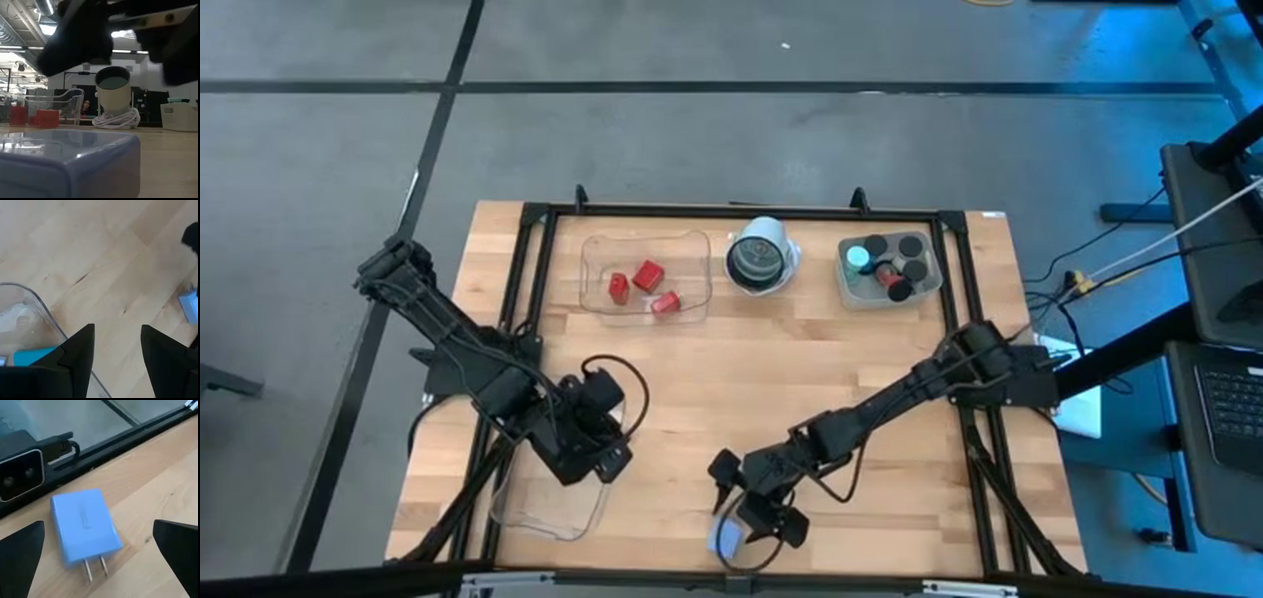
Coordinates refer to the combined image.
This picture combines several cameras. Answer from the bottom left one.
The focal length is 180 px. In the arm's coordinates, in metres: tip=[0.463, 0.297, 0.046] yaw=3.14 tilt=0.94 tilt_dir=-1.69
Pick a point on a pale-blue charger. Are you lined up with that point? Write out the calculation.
Pale-blue charger: at (85, 525)
Going straight down, the gripper lands at: (92, 544)
Gap right in the picture ≈ -0.006 m
Gap up in the picture ≈ 0.014 m
Picture right, in the arm's axes = (cos(yaw), sin(yaw)) = (cos(3.14), sin(3.14)) = (-1.000, 0.002)
Picture up, in the arm's axes = (-sin(yaw), cos(yaw)) = (-0.002, -1.000)
Move = gap right × picture right + gap up × picture up = -0.006 × (-1.000, 0.002) + 0.014 × (-0.002, -1.000) = (0.006, -0.014) m
New position = tip + move = (0.463, 0.297) + (0.006, -0.014) = (0.469, 0.283) m
Length of the move = √(0.006² + (-0.014)²) = 0.015 m
Lined up (within 0.02 m)? 0.015 < 0.02, so yes
